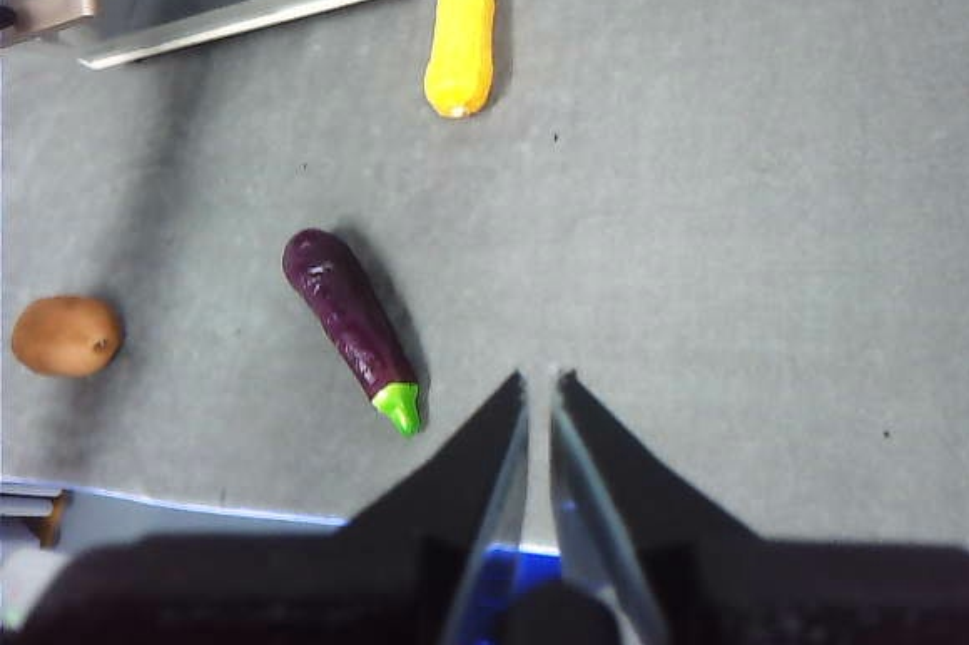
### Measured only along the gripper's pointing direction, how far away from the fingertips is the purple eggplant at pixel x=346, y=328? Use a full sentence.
Measured along the approach axis, the fingertips are short of the purple eggplant at pixel x=346, y=328 by 0.316 meters.

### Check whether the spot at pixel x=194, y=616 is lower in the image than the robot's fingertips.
Yes.

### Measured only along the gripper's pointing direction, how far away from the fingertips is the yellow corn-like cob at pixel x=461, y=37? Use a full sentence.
Measured along the approach axis, the fingertips are short of the yellow corn-like cob at pixel x=461, y=37 by 0.424 meters.

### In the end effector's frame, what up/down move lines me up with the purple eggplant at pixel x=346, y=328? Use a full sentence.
The TCP, moving up or down in the end effector's frame to center on the purple eggplant at pixel x=346, y=328, needs to go 0.154 meters down.

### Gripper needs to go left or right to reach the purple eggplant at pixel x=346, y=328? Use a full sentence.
To grasp the purple eggplant at pixel x=346, y=328, the jaws have to slide left.

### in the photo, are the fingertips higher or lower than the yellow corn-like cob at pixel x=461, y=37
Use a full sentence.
In the photo, the fingertips appear lower than the yellow corn-like cob at pixel x=461, y=37.

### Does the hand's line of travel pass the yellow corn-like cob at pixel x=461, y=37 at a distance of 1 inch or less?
No.

